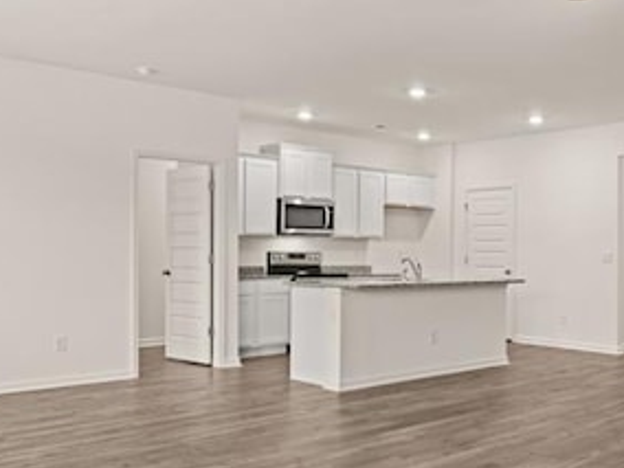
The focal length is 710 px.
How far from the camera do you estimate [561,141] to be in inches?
328

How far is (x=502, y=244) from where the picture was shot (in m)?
9.01

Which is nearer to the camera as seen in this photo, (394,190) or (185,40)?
(185,40)

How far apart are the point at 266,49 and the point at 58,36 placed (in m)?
1.42

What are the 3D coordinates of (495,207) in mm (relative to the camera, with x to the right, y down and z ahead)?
(2427, -355, 9122)

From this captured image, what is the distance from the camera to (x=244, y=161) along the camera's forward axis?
318 inches

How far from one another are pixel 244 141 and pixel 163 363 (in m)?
2.68

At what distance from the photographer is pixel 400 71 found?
5.82 m

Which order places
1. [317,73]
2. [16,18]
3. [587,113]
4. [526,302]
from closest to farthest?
1. [16,18]
2. [317,73]
3. [587,113]
4. [526,302]

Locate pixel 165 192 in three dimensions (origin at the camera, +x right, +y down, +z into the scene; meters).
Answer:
(-1.61, -0.47, 8.68)

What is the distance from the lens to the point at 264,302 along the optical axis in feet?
26.4

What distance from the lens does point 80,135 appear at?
654 cm

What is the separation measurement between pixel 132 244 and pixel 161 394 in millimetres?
1439

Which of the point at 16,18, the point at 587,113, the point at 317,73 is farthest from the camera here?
the point at 587,113

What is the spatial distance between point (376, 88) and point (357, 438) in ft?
11.0

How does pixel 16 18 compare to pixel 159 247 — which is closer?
pixel 16 18

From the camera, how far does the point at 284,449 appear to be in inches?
165

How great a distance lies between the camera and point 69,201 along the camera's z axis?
21.3 feet

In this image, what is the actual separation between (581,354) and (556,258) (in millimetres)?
1322

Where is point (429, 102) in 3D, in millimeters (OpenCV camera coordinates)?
(1172, -1306, 6959)

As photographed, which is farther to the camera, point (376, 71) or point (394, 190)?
point (394, 190)

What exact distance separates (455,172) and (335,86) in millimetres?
3647

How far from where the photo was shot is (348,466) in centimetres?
380
